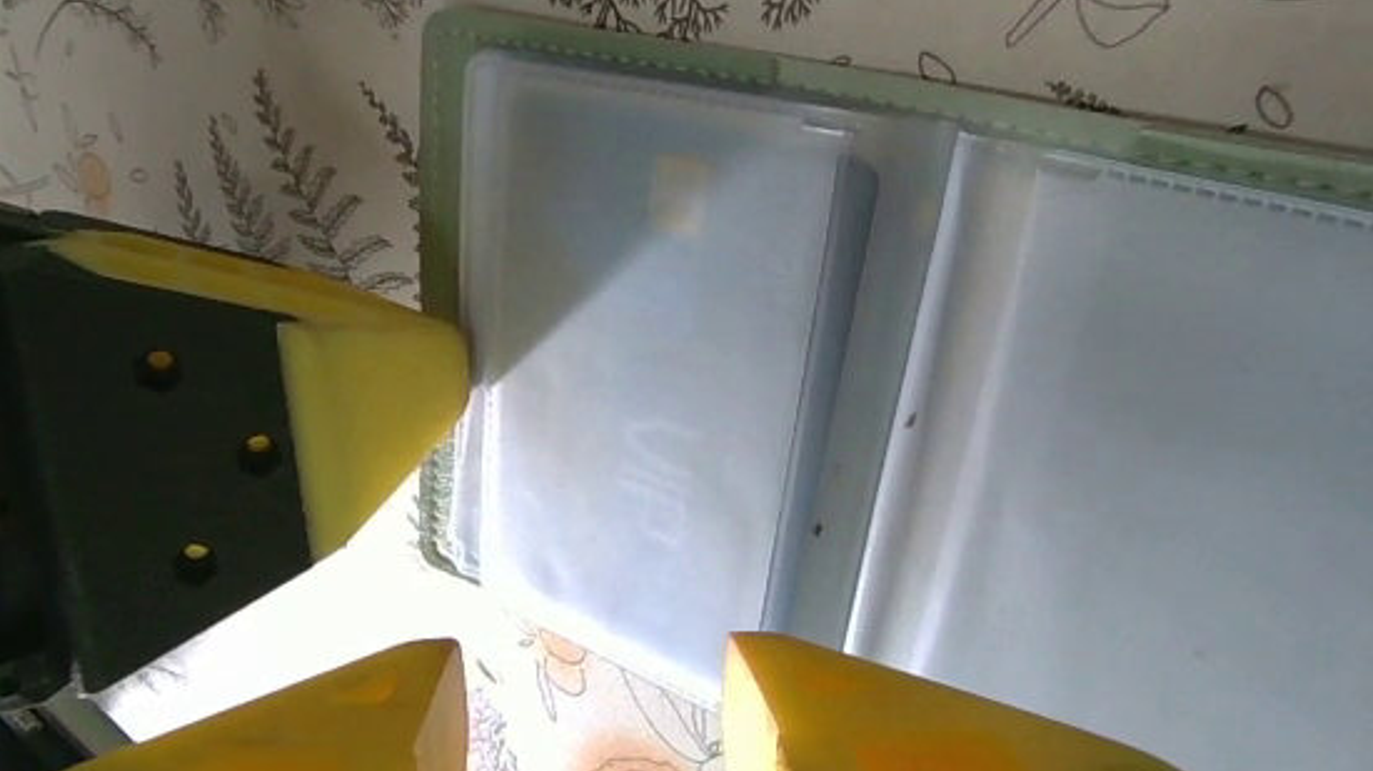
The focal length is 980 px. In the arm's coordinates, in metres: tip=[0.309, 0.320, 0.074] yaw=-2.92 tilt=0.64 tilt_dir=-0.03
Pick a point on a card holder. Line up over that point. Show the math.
Card holder: at (777, 338)
Where the gripper would land: (809, 482)
Offset right in the picture ≈ -0.006 m
Offset up in the picture ≈ 0.021 m
Picture right, in the arm's axes = (cos(yaw), sin(yaw)) = (cos(-2.92), sin(-2.92)) = (-0.976, -0.220)
Picture up, in the arm's axes = (-sin(yaw), cos(yaw)) = (0.220, -0.976)
Move = offset right · picture right + offset up · picture up = -0.006 · (-0.976, -0.220) + 0.021 · (0.220, -0.976) = (0.010, -0.019) m
Goal = tip + move = (0.309, 0.320) + (0.010, -0.019) = (0.319, 0.301) m
Distance to move = √(0.010² + (-0.019)²) = 0.021 m
Lined up already (within 0.02 m)? 0.021 ≥ 0.02, so no
